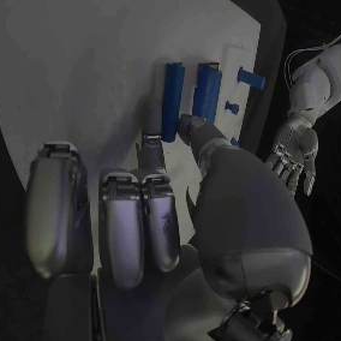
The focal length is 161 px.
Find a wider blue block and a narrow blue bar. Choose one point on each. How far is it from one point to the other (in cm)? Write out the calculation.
Wider blue block: pixel (206, 90), depth ≈ 15.0 cm
Narrow blue bar: pixel (173, 100), depth ≈ 13.5 cm
Offset across the image ≈ 3.3 cm
Depth offset = 15.0 − 13.5 = 1.5 cm
Straight-line distance = √(offset across the image² + depth offset²) = √(3.3² + 1.5²) = 3.6 cm
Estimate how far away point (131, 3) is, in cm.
9.2
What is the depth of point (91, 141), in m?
0.107
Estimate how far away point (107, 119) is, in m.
0.112
